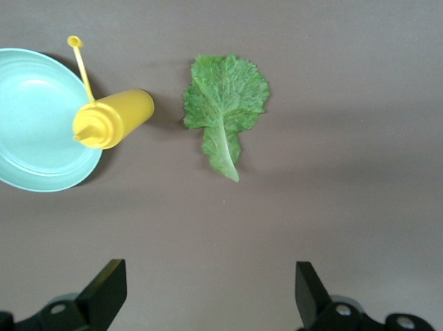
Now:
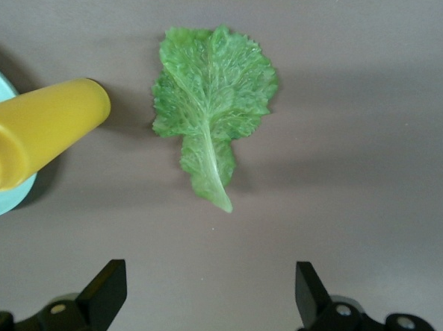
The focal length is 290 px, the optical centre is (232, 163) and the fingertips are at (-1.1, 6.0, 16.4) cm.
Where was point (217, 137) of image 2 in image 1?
[228, 128]
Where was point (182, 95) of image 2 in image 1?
[204, 99]
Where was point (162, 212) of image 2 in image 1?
[186, 187]
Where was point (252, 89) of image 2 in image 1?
[252, 95]
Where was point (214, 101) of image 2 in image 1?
[226, 103]
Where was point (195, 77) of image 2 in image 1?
[214, 87]
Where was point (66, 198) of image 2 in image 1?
[116, 177]
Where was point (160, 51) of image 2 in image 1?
[192, 69]
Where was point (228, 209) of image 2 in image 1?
[236, 180]
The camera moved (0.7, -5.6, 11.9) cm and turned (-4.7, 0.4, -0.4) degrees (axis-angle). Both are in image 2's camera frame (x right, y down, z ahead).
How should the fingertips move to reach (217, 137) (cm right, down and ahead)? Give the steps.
Match in image 1: (228, 128)
Lens distortion: small
With the camera's turn undone = (228, 128) rotated by (4.7, -0.4, 0.4) degrees = (226, 104)
Disparity in y = 104 − 137 = -33 px
Pixels from centre = 104 − 163 = -59 px
Depth = (focal length × move down − pixels from centre × move ahead) ÷ disparity = (290 × (-5.6) − (-59) × 11.9) ÷ (-33) = (-1624 − (-702.1)) ÷ (-33) = -921.9 ÷ (-33) = 27.9 cm
Right of the camera = (x − centre x) × depth ÷ focal length = (217 − 232) × 27.9 ÷ 290 = -1.4 cm
Down from the camera = (y − centre y) × depth ÷ focal length = (137 − 163) × 27.9 ÷ 290 = -2.5 cm
From the fingertips = (right, down, depth) − fingertips = (-1.4, -2.5, 27.9) − (-1.1, 6.0, 16.4) = (-0.3, -8.5, 11.5) cm
Is that point where the fingertips would close? no
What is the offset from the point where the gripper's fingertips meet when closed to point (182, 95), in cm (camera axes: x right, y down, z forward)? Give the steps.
Match in image 1: (204, 99)
Lens distortion: small, but the point shifts too little to triangulate reliably
Estimated depth ≈ 27.7 cm
Right of the camera = (x − centre x) × depth ÷ focal length = (182 − 232) × 27.7 ÷ 290 = -4.8 cm
Down from the camera = (y − centre y) × depth ÷ focal length = (95 − 163) × 27.7 ÷ 290 = -6.5 cm
From the fingertips = (right, down, depth) − fingertips = (-4.8, -6.5, 27.7) − (-1.1, 6.0, 16.4) = (-3.7, -12.5, 11.3) cm
Is that point where the fingertips would close? no
